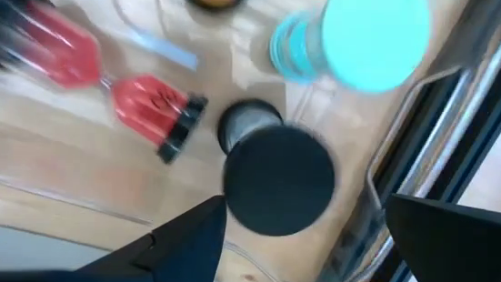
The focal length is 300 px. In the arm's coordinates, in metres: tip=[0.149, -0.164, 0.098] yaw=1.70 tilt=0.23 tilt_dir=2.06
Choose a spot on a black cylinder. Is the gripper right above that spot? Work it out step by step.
Black cylinder: at (277, 177)
Where the gripper would land: (300, 193)
Error right in the picture ≈ -0.009 m
Error up in the picture ≈ 0.008 m
Picture right, in the arm's axes = (cos(yaw), sin(yaw)) = (cos(1.70), sin(1.70)) = (-0.129, 0.992)
Picture up, in the arm's axes = (-sin(yaw), cos(yaw)) = (-0.992, -0.129)
Move = error right × picture right + error up × picture up = -0.009 × (-0.129, 0.992) + 0.008 × (-0.992, -0.129) = (-0.007, -0.010) m
New position = tip + move = (0.149, -0.164) + (-0.007, -0.010) = (0.142, -0.174) m
Length of the move = √((-0.007)² + (-0.010)²) = 0.012 m
Lined up (within 0.02 m)? 0.012 < 0.02, so yes
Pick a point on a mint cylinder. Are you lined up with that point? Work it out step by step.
Mint cylinder: at (370, 41)
Where the gripper would land: (300, 193)
Error right in the picture ≈ 0.024 m
Error up in the picture ≈ 0.059 m
Picture right, in the arm's axes = (cos(yaw), sin(yaw)) = (cos(1.70), sin(1.70)) = (-0.129, 0.992)
Picture up, in the arm's axes = (-sin(yaw), cos(yaw)) = (-0.992, -0.129)
Move = error right × picture right + error up × picture up = 0.024 × (-0.129, 0.992) + 0.059 × (-0.992, -0.129) = (-0.062, 0.016) m
New position = tip + move = (0.149, -0.164) + (-0.062, 0.016) = (0.087, -0.148) m
Length of the move = √((-0.062)² + 0.016²) = 0.064 m
Lined up (within 0.02 m)? 0.064 ≥ 0.02, so no
